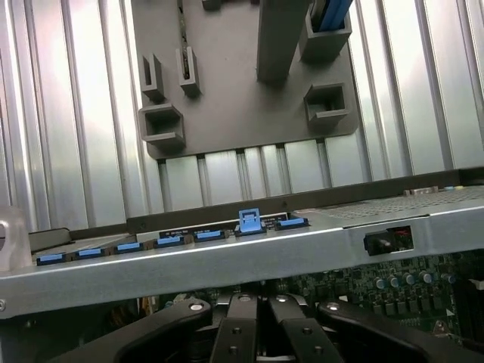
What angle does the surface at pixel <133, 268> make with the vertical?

89°

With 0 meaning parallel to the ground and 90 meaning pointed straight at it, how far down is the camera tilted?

85°

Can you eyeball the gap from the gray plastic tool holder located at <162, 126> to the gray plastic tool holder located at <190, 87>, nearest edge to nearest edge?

21 mm

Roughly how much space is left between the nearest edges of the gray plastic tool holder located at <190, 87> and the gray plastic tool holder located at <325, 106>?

100 mm

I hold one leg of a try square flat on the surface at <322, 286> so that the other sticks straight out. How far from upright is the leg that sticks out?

3°

